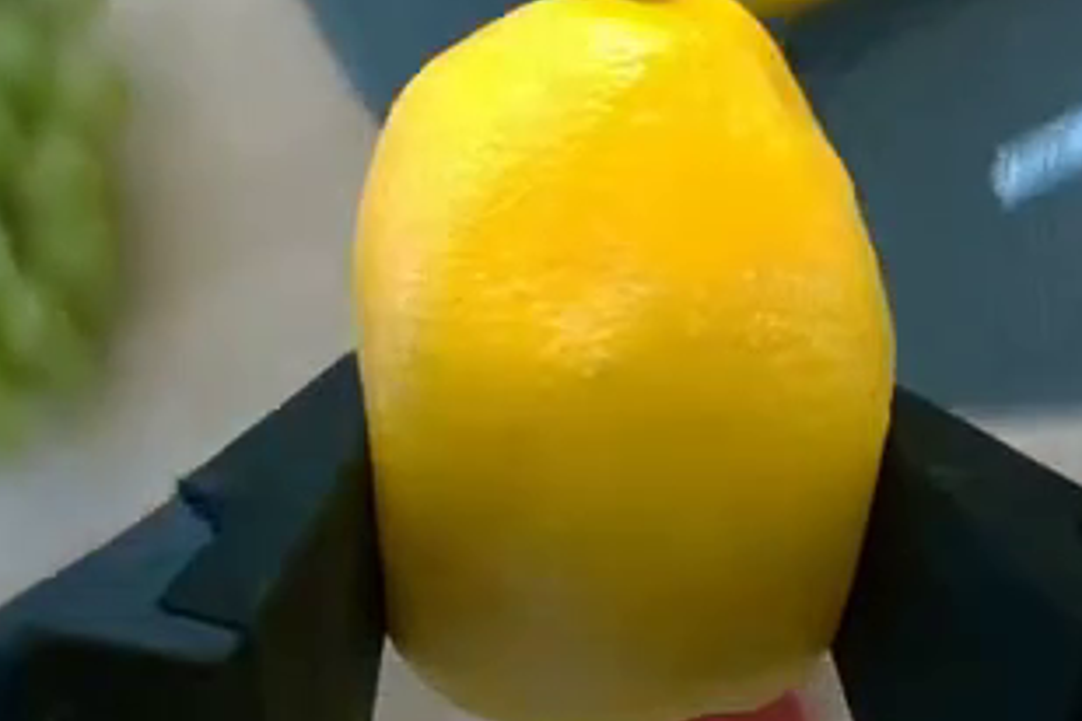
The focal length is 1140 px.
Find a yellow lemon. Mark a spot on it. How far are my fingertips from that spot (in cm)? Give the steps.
Where the fingertips would meet: at (617, 408), depth: about 11.0 cm
Yellow lemon: at (618, 358), depth: about 7.9 cm
Forward = object depth - fingertip depth = 7.9 - 11.0 = -3.1 cm
Right of the fingertips: about -0.3 cm
Down from the fingertips: about -0.9 cm
Distance = sqrt(forward^2 + right^2 + down^2) = sqrt((-3.1)^2 + (-0.3)^2 + (-0.9)^2) = 3.2 cm
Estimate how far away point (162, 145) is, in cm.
27.9
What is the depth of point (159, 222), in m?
0.276
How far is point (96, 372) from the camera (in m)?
0.269
